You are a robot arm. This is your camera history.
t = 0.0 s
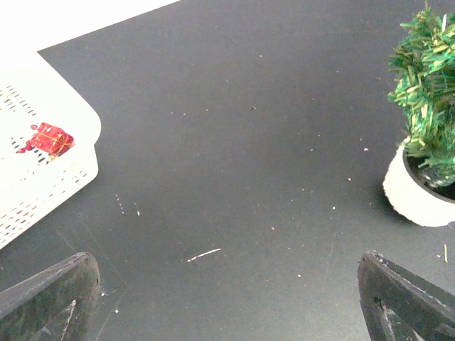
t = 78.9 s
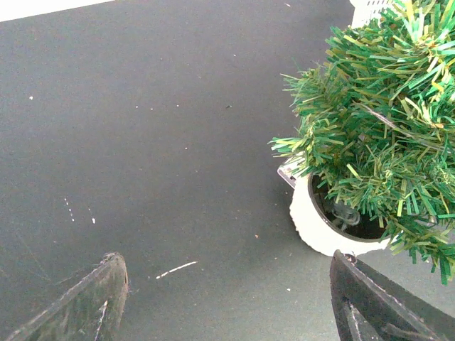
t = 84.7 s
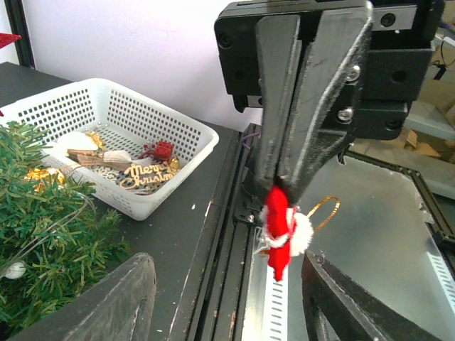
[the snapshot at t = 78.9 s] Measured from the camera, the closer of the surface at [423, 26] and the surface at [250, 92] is the surface at [423, 26].
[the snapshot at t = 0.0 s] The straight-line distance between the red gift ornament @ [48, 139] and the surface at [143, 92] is 0.162 metres.
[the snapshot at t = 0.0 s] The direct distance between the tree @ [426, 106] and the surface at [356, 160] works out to 0.176 metres.
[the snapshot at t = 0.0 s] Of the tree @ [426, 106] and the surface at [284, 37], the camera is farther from the surface at [284, 37].
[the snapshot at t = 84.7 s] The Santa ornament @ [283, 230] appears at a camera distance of 0.099 metres.
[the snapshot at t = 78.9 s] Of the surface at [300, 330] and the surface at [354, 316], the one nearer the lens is the surface at [354, 316].
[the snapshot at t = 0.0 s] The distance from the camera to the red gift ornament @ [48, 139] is 0.365 metres.
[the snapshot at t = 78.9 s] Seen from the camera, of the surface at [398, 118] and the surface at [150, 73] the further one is the surface at [150, 73].
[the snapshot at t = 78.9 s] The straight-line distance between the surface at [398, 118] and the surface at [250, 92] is 0.296 metres.
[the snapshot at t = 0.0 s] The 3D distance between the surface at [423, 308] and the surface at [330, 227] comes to 0.305 metres.
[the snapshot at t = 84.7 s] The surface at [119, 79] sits 0.853 metres from the camera.
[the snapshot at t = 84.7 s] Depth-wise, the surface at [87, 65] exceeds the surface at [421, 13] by 0.724 metres.
